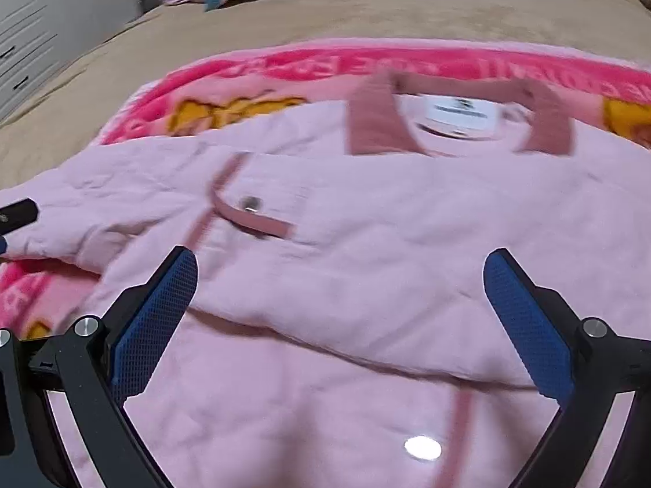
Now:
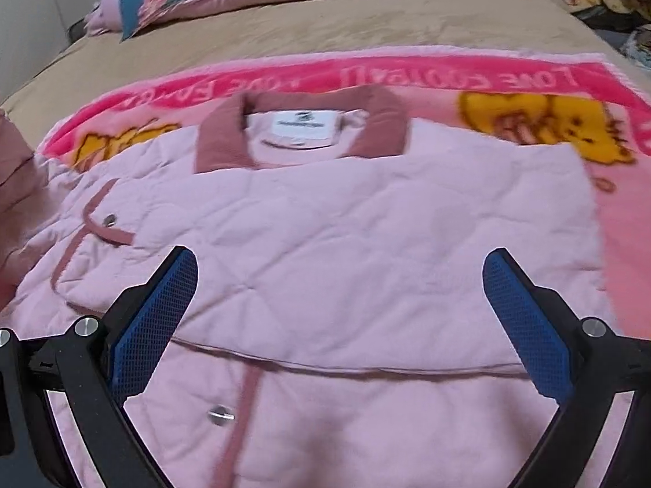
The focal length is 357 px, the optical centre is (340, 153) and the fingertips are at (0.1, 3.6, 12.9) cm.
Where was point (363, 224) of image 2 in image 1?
[571, 225]
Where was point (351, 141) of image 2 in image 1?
[525, 135]
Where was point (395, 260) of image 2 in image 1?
[601, 264]
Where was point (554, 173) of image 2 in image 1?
out of view
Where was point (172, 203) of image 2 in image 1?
[336, 188]
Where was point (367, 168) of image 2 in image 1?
[559, 166]
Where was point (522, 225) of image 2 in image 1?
out of view
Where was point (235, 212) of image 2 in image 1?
[432, 205]
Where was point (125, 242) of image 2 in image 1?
[276, 233]
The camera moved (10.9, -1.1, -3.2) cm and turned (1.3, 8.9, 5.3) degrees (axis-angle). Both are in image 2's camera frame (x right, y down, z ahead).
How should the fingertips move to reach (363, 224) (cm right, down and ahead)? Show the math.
Match in image 1: (571, 225)
Lens distortion: too large to triangulate
Depth by eye: about 25.1 cm
Right of the camera = (x - centre x) * depth / focal length = (363 - 340) * 25.1 / 357 = 1.6 cm
Down from the camera = (y - centre y) * depth / focal length = (224 - 153) * 25.1 / 357 = 5.0 cm
From the fingertips = (right, down, depth) - fingertips = (1.6, 5.0, 25.1) - (0.1, 3.6, 12.9) = (1.5, 1.4, 12.2) cm
Is that point where the fingertips would close? no
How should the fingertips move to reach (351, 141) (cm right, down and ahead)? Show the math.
Match in image 1: (525, 135)
Lens distortion: too large to triangulate
Depth by eye: about 36.2 cm
Right of the camera = (x - centre x) * depth / focal length = (351 - 340) * 36.2 / 357 = 1.1 cm
Down from the camera = (y - centre y) * depth / focal length = (141 - 153) * 36.2 / 357 = -1.2 cm
From the fingertips = (right, down, depth) - fingertips = (1.1, -1.2, 36.2) - (0.1, 3.6, 12.9) = (1.0, -4.8, 23.3) cm
Is that point where the fingertips would close? no
